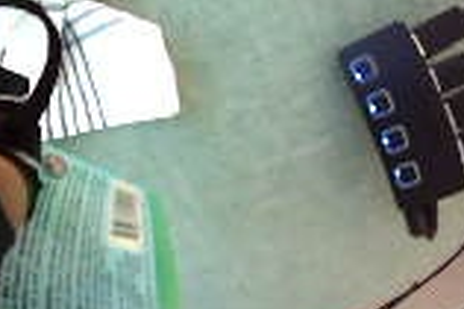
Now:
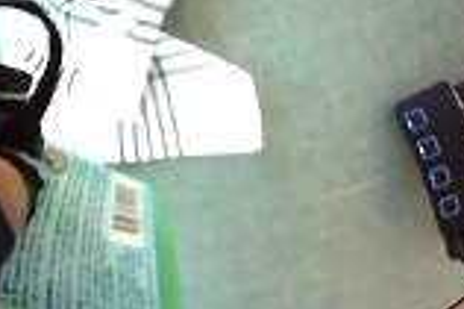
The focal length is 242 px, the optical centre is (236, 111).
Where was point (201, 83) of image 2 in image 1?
[112, 44]
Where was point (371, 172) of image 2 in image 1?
[314, 134]
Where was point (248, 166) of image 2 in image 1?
[173, 133]
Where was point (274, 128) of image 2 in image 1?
[197, 87]
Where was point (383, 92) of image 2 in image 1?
[325, 40]
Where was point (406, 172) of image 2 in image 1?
[356, 133]
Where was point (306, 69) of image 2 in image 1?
[231, 17]
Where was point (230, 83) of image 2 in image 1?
[143, 40]
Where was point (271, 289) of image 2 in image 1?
[220, 264]
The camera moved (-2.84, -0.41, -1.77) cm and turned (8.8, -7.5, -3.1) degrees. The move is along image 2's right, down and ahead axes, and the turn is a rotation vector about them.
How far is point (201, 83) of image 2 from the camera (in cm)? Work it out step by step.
Match in image 1: (112, 44)
Lens distortion: too large to triangulate
Estimated depth ~ 15.3 cm
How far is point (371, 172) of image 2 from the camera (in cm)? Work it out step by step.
Match in image 1: (314, 134)
Lens distortion: too large to triangulate
Estimated depth ~ 13.9 cm
